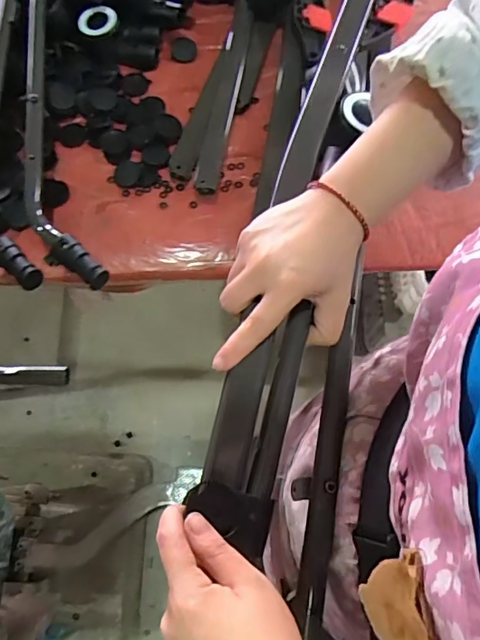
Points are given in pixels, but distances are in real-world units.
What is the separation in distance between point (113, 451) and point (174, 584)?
1.075 m

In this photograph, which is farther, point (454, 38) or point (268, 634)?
point (454, 38)

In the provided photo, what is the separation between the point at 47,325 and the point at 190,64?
0.930 metres

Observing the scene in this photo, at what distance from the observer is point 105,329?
1.307 m

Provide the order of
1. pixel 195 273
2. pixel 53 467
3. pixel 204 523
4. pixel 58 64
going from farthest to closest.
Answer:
pixel 53 467, pixel 58 64, pixel 195 273, pixel 204 523

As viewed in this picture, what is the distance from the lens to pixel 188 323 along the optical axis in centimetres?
137.7

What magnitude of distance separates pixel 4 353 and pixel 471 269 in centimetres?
135.1

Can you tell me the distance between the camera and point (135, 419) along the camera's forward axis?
127.7 centimetres

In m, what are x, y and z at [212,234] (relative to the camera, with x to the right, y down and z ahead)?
(-0.035, -0.097, 0.571)

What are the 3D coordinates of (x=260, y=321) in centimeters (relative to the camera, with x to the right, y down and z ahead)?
(1.3, 0.2, 35.8)

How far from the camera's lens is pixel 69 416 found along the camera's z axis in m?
1.307

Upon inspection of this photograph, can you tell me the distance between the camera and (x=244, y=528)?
322 millimetres

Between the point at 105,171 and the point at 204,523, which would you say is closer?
the point at 204,523

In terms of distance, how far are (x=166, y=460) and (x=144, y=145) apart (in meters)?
0.868

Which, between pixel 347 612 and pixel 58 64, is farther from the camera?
pixel 58 64

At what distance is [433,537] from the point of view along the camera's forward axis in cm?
20.8

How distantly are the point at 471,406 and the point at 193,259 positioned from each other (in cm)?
41.6

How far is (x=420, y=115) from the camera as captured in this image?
35.9 centimetres

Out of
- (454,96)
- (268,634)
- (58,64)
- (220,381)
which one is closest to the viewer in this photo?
(268,634)

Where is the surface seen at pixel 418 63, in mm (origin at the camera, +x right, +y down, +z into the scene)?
(110, -161, 339)

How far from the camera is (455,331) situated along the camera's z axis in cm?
20.7

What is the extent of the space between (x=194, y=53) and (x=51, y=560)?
982 millimetres

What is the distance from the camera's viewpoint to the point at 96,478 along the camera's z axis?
1.148 m
